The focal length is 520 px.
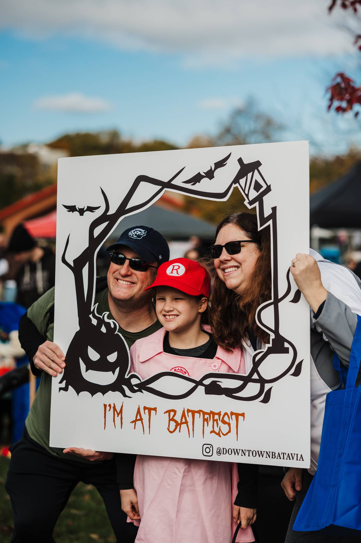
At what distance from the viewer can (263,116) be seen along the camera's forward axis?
28.6m

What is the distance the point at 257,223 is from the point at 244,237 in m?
0.08

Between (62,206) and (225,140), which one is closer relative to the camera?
(62,206)

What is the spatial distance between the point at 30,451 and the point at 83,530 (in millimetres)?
1490

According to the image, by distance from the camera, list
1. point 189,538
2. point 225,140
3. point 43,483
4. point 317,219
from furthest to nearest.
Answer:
point 225,140 → point 317,219 → point 43,483 → point 189,538

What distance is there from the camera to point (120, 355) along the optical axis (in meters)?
2.18

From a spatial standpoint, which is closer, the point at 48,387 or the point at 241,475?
the point at 241,475

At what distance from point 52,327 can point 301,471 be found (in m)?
1.30

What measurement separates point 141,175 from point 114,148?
4783 cm

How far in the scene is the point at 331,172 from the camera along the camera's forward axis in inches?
1003

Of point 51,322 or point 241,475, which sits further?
point 51,322

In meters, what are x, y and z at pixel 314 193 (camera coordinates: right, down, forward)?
(2.05, -1.18, 7.95)

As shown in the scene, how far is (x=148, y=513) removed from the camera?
2072 millimetres

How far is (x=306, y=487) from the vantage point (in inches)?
83.5

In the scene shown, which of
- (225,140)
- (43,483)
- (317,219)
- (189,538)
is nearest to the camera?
(189,538)

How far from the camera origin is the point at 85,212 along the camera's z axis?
2279 mm

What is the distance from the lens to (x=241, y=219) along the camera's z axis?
206cm

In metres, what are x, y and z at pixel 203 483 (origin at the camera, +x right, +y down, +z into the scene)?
(0.09, 0.85, 2.08)

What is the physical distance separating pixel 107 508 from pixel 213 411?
0.87 metres

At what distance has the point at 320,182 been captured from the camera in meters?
27.0

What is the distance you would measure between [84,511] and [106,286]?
2.37 meters

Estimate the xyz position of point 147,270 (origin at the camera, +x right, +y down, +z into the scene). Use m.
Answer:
(-0.14, 0.00, 2.25)

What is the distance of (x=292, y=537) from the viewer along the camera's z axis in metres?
2.09
